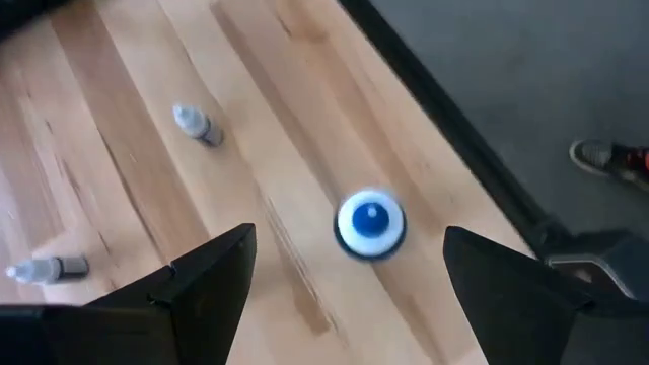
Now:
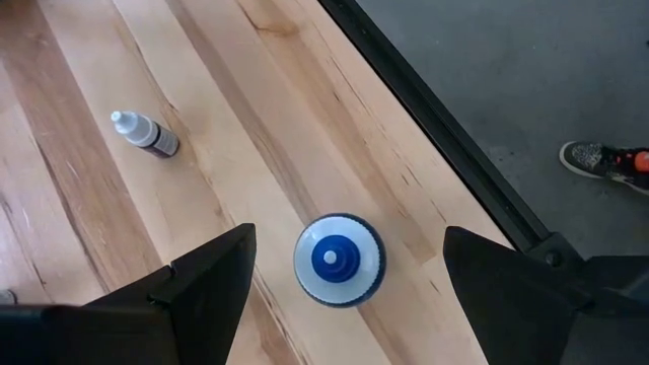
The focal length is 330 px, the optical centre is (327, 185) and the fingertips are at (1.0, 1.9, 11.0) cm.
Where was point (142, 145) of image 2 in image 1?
[195, 136]
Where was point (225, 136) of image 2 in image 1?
[263, 129]
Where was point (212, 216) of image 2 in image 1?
[253, 196]
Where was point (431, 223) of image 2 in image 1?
[442, 205]
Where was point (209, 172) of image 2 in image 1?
[249, 160]
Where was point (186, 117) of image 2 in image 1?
[229, 112]
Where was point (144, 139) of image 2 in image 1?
[198, 131]
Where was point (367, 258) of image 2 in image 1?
[391, 226]
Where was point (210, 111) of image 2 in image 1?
[250, 107]
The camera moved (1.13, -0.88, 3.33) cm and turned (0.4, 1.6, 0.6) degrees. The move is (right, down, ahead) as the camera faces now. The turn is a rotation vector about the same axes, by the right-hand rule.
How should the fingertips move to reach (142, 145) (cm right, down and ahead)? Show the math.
Match in image 1: (195, 136)
Lens distortion: small
With the camera's turn undone = (195, 136) rotated by (-0.4, -1.6, -0.6) degrees = (184, 139)
Parallax in x = 184 - 142 = 42 px
Pixels from centre = 184 - 327 = -143 px
Depth = (focal length · move right - pixels from centre · move ahead) / parallax = (330 · 1.13 - (-143) · 3.33) / 42 = (372.9 - (-476.19)) / 42 = 849.09 / 42 = 20.2 cm
Right of the camera = (x - centre x) · depth / focal length = (142 - 327) · 20.2 / 330 = -11.3 cm
Down from the camera = (y - centre y) · depth / focal length = (145 - 185) · 20.2 / 330 = -2.4 cm
From the fingertips = (right, down, depth) - fingertips = (-11.3, -2.4, 20.2) - (1.0, 1.9, 11.0) = (-12.3, -4.3, 9.2) cm
Between the fingers? no
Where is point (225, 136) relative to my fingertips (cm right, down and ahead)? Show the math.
Match in image 1: (263, 129)
Lens distortion: small
With the camera's turn undone = (263, 129) rotated by (-0.4, -1.6, -0.6) degrees = (253, 132)
Parallax in x = 253 - 225 = 28 px
Pixels from centre = 253 - 327 = -74 px
Depth = (focal length · move right - pixels from centre · move ahead) / parallax = (330 · 1.13 - (-74) · 3.33) / 28 = (372.9 - (-246.42)) / 28 = 619.32 / 28 = 22.1 cm
Right of the camera = (x - centre x) · depth / focal length = (225 - 327) · 22.1 / 330 = -6.8 cm
Down from the camera = (y - centre y) · depth / focal length = (136 - 185) · 22.1 / 330 = -3.3 cm
From the fingertips = (right, down, depth) - fingertips = (-6.8, -3.3, 22.1) - (1.0, 1.9, 11.0) = (-7.8, -5.2, 11.1) cm
Between the fingers? no
